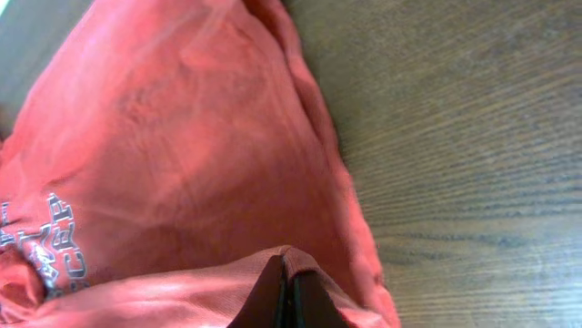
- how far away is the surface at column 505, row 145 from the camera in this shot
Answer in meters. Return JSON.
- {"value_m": 0.137}
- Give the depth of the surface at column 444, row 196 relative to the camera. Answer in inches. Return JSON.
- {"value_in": 5.9}
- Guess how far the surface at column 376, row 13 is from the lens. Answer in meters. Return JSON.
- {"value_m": 0.160}
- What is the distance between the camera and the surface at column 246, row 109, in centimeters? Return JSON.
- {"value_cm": 19.8}
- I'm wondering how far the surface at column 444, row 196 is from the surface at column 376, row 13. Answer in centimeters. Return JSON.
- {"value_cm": 10.4}
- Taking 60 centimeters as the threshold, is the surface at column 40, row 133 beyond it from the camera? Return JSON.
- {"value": false}
